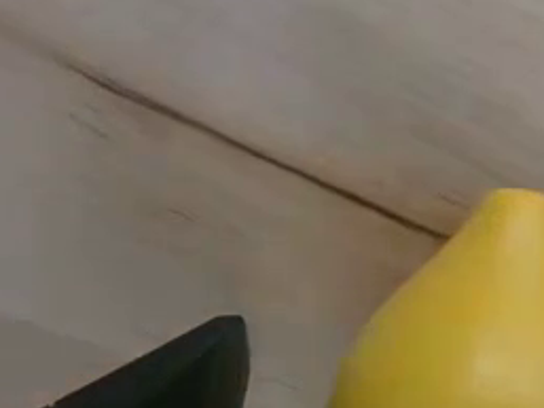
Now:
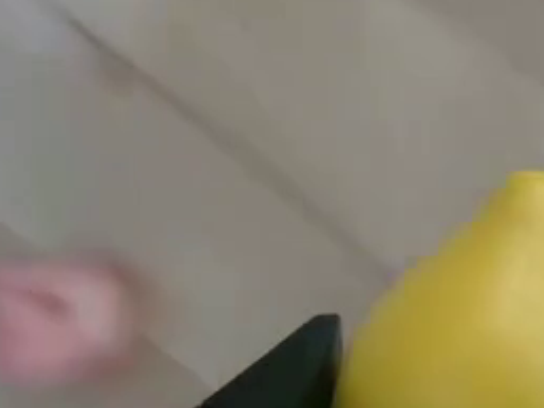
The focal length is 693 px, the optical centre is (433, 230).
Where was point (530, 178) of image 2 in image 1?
moved
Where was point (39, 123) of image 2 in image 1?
out of view
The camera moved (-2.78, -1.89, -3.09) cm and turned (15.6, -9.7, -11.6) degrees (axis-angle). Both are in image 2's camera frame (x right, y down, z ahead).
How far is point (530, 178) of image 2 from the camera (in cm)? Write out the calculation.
In image 1: it moved, so can't triangulate
Estimated depth: about 9.3 cm
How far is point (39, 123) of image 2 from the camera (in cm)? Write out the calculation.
In image 1: out of view, so can't triangulate
Estimated depth: about 15.1 cm
